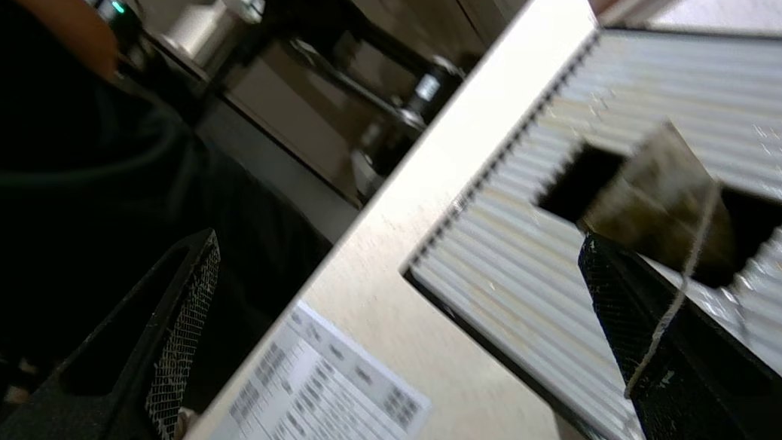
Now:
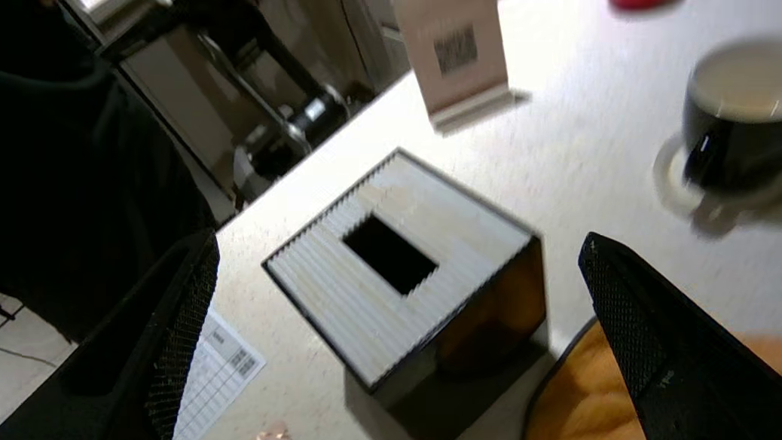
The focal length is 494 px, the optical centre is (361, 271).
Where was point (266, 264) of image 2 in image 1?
[409, 269]
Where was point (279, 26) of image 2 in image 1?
[373, 16]
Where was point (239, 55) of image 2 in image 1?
[336, 53]
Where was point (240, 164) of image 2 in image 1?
[360, 169]
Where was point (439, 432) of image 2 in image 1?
out of view
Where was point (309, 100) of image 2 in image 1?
[418, 80]
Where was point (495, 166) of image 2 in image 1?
hidden
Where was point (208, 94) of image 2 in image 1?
[315, 107]
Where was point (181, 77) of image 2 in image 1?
[286, 96]
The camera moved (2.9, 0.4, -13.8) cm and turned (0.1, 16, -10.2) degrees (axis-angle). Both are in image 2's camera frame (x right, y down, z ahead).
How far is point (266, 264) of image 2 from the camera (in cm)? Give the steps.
Same point in image 1: (409, 269)
Lens distortion: small
Corrected for the turn = (409, 269) rotated by (-0.1, -16, 10.2) degrees = (270, 266)
Parallax in x = 270 - 266 = 4 px, too small to triangulate
Depth ≈ 34.0 cm
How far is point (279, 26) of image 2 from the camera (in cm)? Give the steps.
Same point in image 1: (373, 16)
Lens distortion: small
Corrected for the turn = (373, 16) rotated by (-0.1, -16, 10.2) degrees = (280, 6)
Parallax in y = 6 - 26 = -20 px
Pixels from centre = 6 - 271 = -265 px
Depth = (focal length * move down - pixels from centre * move ahead) / parallax = (494 * 0.4 - (-265) * (-13.8)) / (-20) = (197.6 - 3657) / (-20) = -3459.4 / (-20) = 173.0 cm
